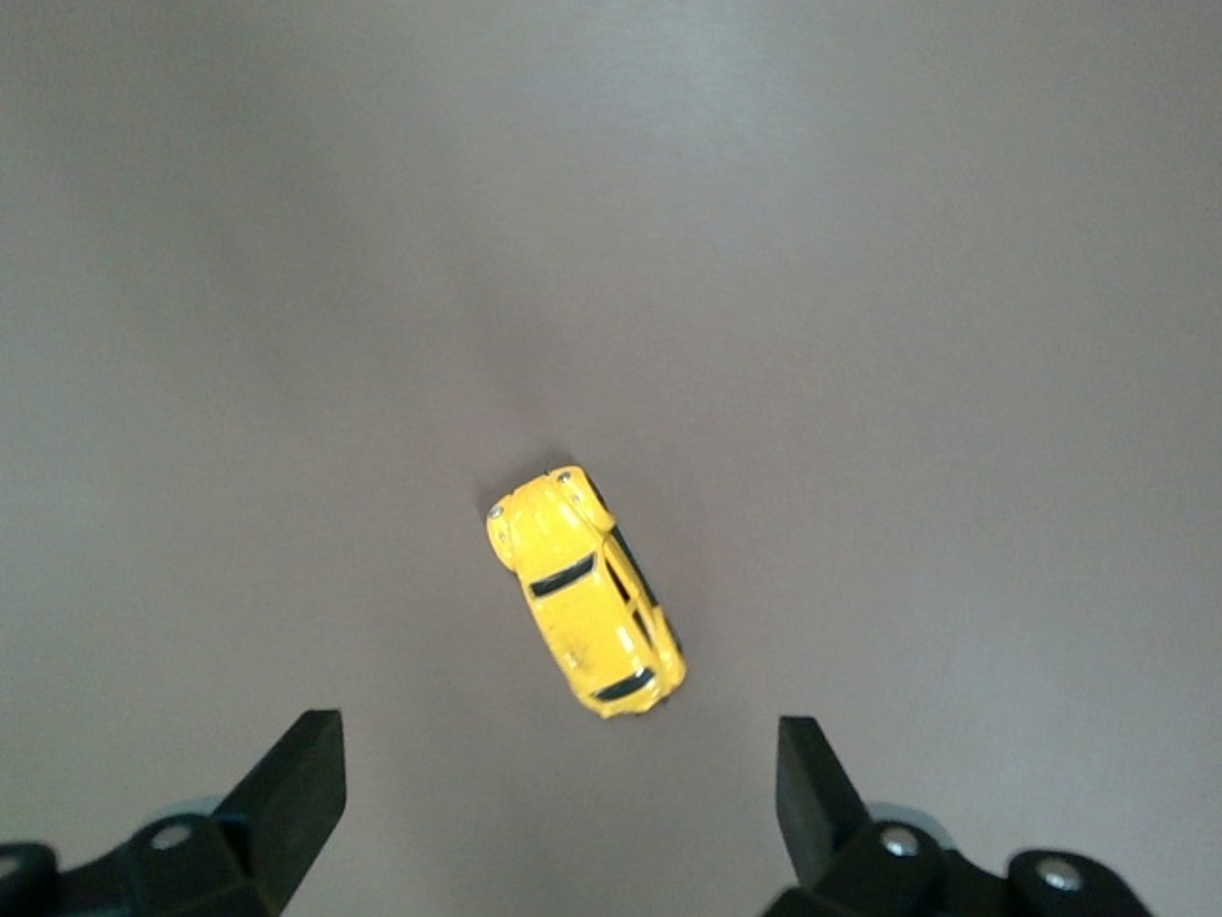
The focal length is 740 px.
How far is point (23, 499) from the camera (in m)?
0.331
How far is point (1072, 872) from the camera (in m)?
0.094
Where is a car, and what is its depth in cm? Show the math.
Position in the image: (589, 618)
Opposite edges: (526, 484), (651, 708)
Size in pixels = √((651 − 526)² + (708 − 484)²) = 257 px
True size ≈ 10.2 cm
Distance = focal length × true size ÷ size in pixels = 740 × 10.2 ÷ 257 = 29.4 cm
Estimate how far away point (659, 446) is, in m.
0.307
